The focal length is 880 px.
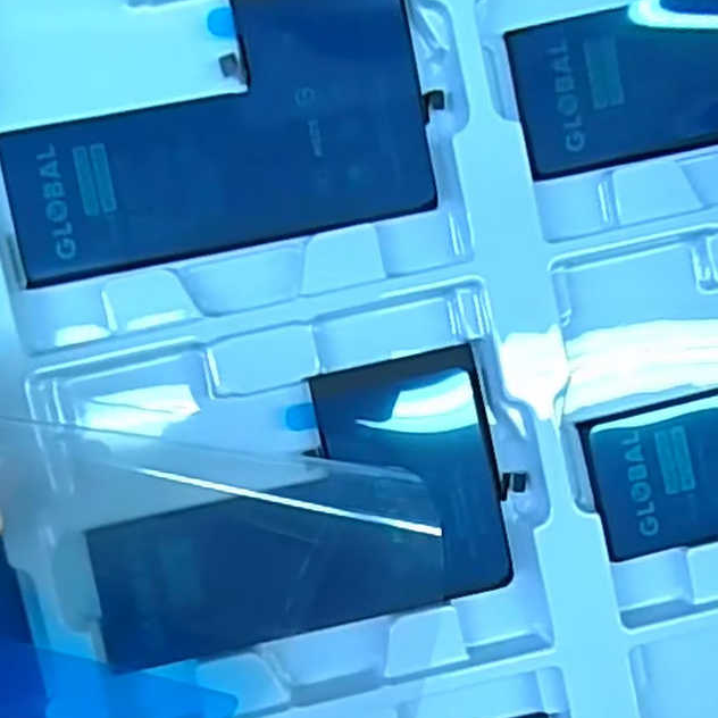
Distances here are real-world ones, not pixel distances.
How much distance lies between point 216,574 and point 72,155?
0.114 metres

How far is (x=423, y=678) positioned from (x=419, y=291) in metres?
0.102

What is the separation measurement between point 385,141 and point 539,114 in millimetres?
41

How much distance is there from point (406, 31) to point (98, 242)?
0.314 ft

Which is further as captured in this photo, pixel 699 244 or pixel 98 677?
pixel 699 244

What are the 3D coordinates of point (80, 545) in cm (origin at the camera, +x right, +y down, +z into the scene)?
(-7.3, 4.9, 22.3)

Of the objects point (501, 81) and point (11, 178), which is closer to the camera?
point (11, 178)

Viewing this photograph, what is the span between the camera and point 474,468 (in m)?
0.236

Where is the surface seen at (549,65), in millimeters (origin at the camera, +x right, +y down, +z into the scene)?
(49, -76, 241)

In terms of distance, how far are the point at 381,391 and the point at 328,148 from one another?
0.064 metres

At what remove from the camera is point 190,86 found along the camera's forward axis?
22.9cm

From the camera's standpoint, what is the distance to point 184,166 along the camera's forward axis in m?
0.227

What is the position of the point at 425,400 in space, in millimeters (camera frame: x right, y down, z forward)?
(17, 11, 237)

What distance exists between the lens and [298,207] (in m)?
0.231

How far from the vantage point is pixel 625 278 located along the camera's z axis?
24.7 centimetres

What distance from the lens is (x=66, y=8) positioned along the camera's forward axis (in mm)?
228

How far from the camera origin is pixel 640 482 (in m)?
0.241

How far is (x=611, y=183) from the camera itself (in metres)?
0.241

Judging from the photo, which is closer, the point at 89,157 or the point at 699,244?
the point at 89,157

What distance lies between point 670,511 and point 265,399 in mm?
113

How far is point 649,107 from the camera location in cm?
24.3
